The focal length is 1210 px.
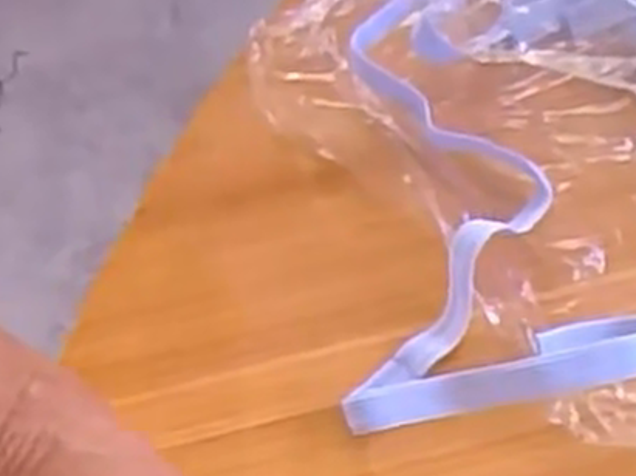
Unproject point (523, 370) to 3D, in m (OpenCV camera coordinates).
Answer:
(0.059, 0.038, 0.349)

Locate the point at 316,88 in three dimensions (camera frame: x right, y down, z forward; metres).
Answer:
(-0.001, -0.052, 0.422)

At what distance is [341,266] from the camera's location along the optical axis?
0.398 meters

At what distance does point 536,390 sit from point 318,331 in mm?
74

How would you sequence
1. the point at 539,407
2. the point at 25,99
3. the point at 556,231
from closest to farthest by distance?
the point at 539,407, the point at 556,231, the point at 25,99

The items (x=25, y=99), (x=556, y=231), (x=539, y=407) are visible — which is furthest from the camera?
(x=25, y=99)

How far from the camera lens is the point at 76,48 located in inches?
57.16

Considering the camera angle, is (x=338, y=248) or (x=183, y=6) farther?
(x=183, y=6)

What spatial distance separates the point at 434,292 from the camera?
0.388 metres

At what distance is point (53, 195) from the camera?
4.365 feet

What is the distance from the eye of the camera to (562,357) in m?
0.347

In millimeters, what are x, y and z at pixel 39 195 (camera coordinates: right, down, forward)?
(-307, -47, 1333)

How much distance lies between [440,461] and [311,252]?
0.083 m

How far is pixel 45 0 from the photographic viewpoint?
150.5 cm

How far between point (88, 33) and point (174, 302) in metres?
1.117

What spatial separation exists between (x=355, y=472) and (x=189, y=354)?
65 millimetres

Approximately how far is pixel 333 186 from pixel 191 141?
5.4 centimetres

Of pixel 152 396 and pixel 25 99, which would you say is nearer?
pixel 152 396

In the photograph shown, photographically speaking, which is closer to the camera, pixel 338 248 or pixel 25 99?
pixel 338 248

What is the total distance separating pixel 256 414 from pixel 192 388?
2.2 centimetres

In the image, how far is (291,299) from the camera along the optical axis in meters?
0.392

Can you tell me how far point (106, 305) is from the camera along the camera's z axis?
395 mm

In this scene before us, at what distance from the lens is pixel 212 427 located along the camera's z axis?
1.215ft
